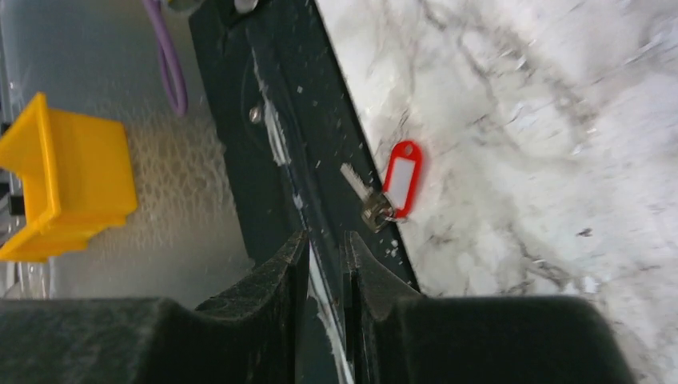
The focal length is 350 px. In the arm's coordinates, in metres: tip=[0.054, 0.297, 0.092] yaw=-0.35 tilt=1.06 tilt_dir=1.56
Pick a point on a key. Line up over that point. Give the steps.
Key: at (368, 202)
Where the gripper would land: (395, 232)
Offset right in the picture: about -0.016 m
Offset up in the picture: about 0.020 m
Picture right, in the arm's axes = (cos(yaw), sin(yaw)) = (cos(-0.35), sin(-0.35)) = (0.939, -0.343)
Picture up, in the arm's axes = (-sin(yaw), cos(yaw)) = (0.343, 0.939)
Move = offset right * picture right + offset up * picture up = -0.016 * (0.939, -0.343) + 0.020 * (0.343, 0.939) = (-0.008, 0.024) m
Target = tip + move = (0.054, 0.297) + (-0.008, 0.024) = (0.046, 0.321) m
Distance to move = sqrt((-0.008)^2 + 0.024^2) = 0.025 m
Lined up already (within 0.02 m)? 0.025 >= 0.02, so no
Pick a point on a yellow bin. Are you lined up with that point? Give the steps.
Yellow bin: at (68, 177)
Where the gripper would land: (395, 232)
Offset right in the picture: about -0.283 m
Offset up in the picture: about 0.050 m
Picture right, in the arm's axes = (cos(yaw), sin(yaw)) = (cos(-0.35), sin(-0.35)) = (0.939, -0.343)
Picture up, in the arm's axes = (-sin(yaw), cos(yaw)) = (0.343, 0.939)
Move = offset right * picture right + offset up * picture up = -0.283 * (0.939, -0.343) + 0.050 * (0.343, 0.939) = (-0.249, 0.144) m
Target = tip + move = (0.054, 0.297) + (-0.249, 0.144) = (-0.195, 0.441) m
Distance to move = sqrt((-0.249)^2 + 0.144^2) = 0.288 m
Lined up (within 0.02 m)? 0.288 >= 0.02, so no
